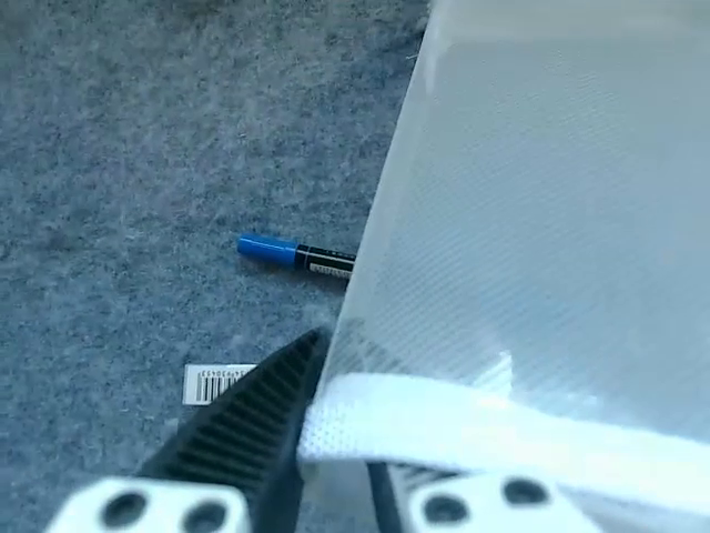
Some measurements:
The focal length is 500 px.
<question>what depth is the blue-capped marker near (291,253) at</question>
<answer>Looks like 21.0 centimeters.</answer>
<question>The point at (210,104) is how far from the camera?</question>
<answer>Roughly 23.1 centimeters.</answer>
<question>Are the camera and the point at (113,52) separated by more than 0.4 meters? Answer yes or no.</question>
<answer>No</answer>
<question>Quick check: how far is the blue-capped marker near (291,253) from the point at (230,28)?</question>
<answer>About 11.5 centimeters apart.</answer>
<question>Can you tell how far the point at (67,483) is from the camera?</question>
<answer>The point at (67,483) sits about 20.4 centimeters away.</answer>
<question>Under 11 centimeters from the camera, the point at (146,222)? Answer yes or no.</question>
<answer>No</answer>
